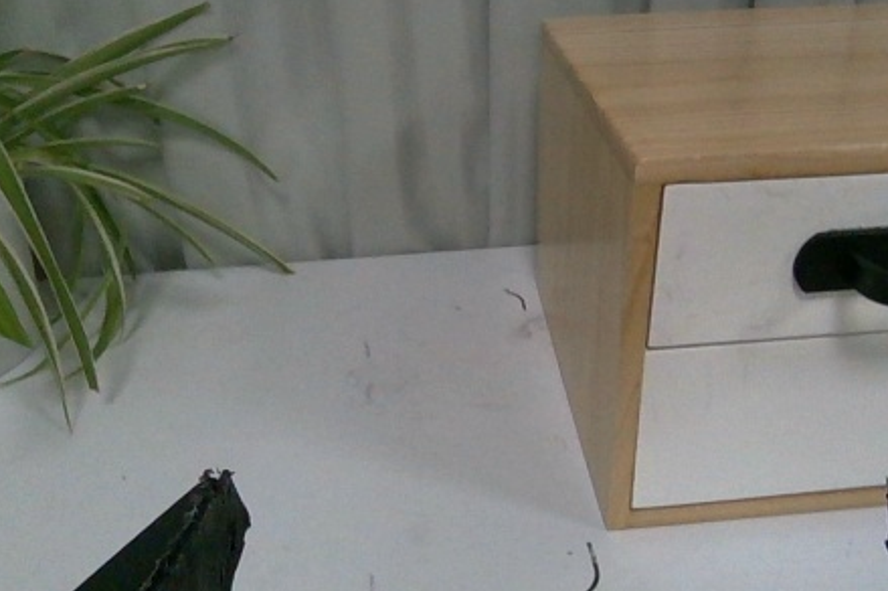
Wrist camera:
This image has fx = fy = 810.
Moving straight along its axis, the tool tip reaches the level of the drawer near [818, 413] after 23 cm.
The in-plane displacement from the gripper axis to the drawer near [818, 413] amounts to 16 cm right and 18 cm down.
